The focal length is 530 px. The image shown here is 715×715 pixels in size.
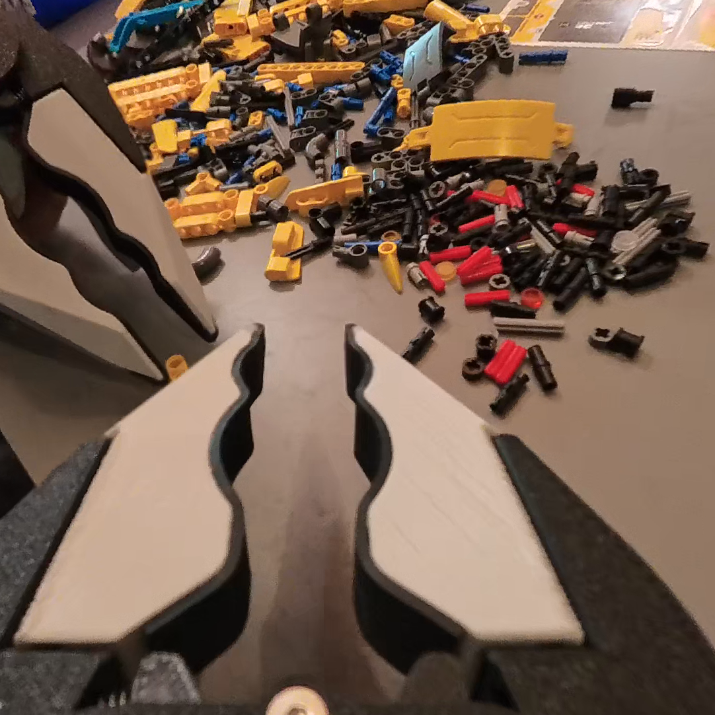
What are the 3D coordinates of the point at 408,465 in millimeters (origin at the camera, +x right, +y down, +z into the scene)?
(8, 19, 89)

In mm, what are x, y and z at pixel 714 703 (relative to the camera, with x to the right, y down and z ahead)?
(38, 38, 59)

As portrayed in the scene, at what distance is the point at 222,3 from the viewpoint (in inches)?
15.71

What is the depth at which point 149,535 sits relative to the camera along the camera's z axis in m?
0.072

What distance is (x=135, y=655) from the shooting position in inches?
2.32

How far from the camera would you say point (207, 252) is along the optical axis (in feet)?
0.786

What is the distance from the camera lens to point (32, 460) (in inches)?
7.56

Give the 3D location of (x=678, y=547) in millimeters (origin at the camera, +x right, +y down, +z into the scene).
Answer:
(83, 51, 146)

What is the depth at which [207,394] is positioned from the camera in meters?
0.103

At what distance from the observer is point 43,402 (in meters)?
0.209

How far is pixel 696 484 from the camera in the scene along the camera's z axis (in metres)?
0.156

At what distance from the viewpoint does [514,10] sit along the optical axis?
34.5 centimetres
